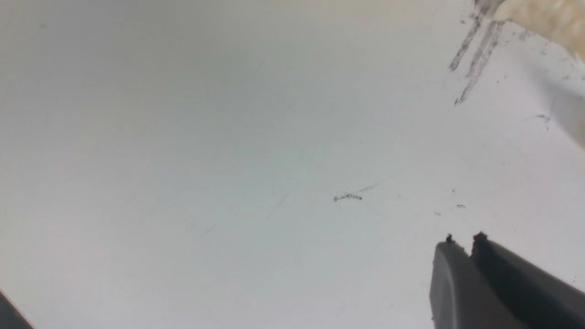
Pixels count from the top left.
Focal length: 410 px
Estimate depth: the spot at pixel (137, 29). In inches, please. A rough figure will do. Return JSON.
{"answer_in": 11}
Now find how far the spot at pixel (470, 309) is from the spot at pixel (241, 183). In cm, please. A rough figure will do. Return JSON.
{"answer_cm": 19}
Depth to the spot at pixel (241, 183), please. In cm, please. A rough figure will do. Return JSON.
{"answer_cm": 26}
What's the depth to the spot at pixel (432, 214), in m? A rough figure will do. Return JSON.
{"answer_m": 0.24}
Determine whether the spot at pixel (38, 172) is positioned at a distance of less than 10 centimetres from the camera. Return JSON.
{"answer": false}
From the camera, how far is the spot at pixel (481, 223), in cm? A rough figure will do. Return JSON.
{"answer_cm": 24}
